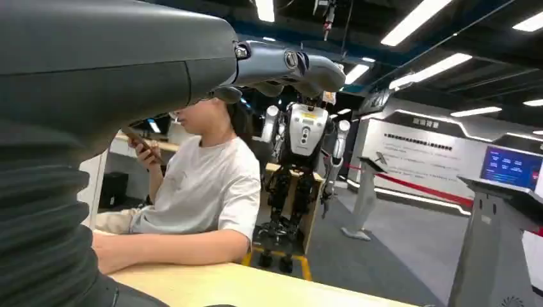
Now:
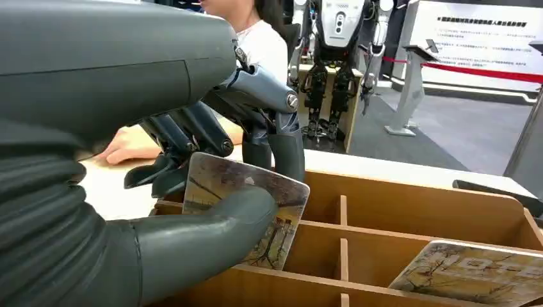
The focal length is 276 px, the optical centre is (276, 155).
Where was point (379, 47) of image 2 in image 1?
[338, 159]
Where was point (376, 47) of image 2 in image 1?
[336, 159]
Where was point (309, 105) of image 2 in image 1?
[272, 204]
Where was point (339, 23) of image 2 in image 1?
[304, 135]
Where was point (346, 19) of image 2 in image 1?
[311, 133]
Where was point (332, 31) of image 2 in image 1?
[298, 141]
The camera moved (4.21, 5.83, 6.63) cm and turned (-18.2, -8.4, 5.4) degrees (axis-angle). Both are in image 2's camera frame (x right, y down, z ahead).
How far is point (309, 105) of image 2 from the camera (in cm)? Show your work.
Same point in image 1: (272, 204)
Lens distortion: small
Corrected for the turn = (272, 204) rotated by (18.2, 8.4, -5.4) degrees = (313, 114)
Disparity in y = 114 - 105 = 9 px, too small to triangulate
Depth by eye: about 208.2 cm
